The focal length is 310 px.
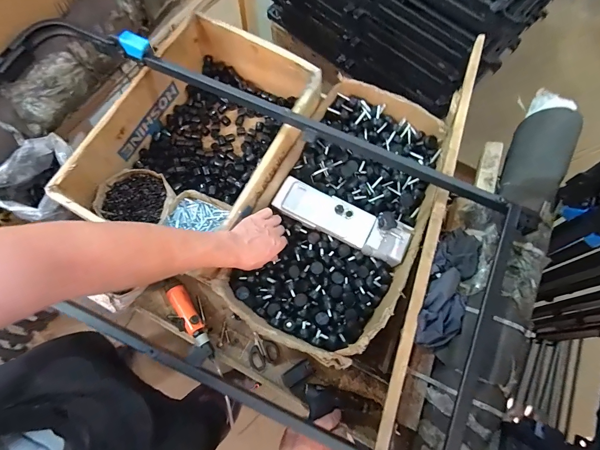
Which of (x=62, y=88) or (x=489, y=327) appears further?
(x=62, y=88)

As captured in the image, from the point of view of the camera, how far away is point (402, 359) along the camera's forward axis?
0.54 meters

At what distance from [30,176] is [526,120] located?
1.13 meters

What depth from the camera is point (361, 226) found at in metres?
0.70

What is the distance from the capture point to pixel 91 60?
28.15 inches

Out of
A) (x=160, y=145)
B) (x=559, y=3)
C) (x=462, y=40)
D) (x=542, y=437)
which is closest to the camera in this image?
(x=542, y=437)

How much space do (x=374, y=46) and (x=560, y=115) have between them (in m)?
0.88

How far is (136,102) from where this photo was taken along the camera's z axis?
28.21 inches

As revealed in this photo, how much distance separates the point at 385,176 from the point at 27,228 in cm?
65.7

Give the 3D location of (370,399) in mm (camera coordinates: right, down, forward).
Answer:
(158, 388, 700)

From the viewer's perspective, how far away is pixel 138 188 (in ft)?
2.38

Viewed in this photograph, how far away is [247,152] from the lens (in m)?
0.78

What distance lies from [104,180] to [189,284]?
30.2 centimetres

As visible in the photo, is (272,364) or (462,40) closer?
(272,364)

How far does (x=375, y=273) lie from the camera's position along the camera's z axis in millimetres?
677

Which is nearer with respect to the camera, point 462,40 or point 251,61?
point 251,61

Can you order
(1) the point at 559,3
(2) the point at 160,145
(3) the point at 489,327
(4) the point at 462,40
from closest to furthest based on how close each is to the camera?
(3) the point at 489,327 < (2) the point at 160,145 < (4) the point at 462,40 < (1) the point at 559,3

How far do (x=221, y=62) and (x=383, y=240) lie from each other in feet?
2.04

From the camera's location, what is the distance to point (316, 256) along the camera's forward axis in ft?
2.28

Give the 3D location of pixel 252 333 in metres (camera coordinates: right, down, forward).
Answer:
(-0.115, 0.260, 0.751)

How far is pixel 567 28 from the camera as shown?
1716mm

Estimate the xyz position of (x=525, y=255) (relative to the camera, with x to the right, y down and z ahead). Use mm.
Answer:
(418, 57, 584)

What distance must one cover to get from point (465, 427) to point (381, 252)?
0.33m
